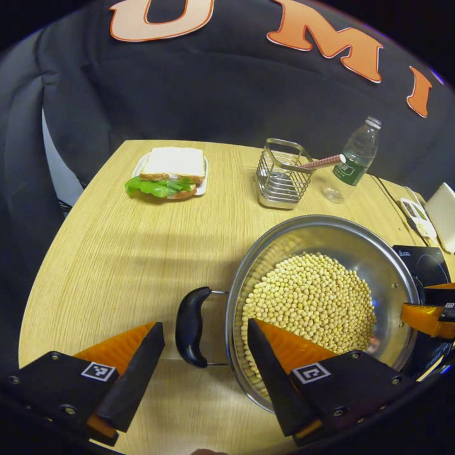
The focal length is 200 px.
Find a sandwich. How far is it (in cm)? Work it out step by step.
Position in the image: (170, 175)
Edges: (139, 173), (205, 173)
Apparent size = 205 - 139 = 66 px
Real size ≈ 11.0 cm
Distance from the camera = focal length * real size / apparent size = 200 * 11.0 / 66 = 33.3 cm
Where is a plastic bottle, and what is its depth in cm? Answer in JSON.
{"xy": [359, 150], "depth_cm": 26.1}
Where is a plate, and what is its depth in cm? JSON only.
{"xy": [201, 190], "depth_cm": 34.6}
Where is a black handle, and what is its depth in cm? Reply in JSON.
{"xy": [191, 320], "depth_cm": 15.0}
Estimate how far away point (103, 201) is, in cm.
33.1
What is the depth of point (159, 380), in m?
0.162
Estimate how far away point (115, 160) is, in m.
0.425
